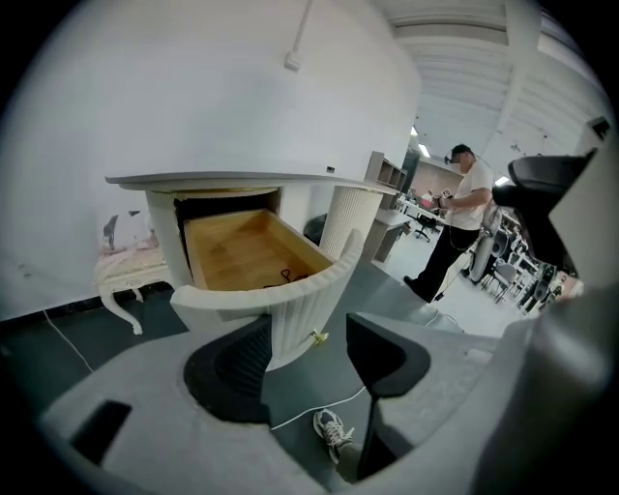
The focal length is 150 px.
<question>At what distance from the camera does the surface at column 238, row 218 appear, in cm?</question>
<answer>The camera is 36.5 cm from the surface at column 238, row 218.</answer>
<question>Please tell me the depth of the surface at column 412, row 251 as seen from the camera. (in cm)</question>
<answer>Somewhere near 274.1 cm.</answer>
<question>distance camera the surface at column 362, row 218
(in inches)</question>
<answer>Maybe 31.9 in.</answer>
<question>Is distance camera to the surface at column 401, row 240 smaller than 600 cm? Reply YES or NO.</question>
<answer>YES</answer>
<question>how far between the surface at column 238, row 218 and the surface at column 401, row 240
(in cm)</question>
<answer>About 364.0 cm apart.</answer>
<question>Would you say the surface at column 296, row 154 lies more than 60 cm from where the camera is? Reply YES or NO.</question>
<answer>YES</answer>
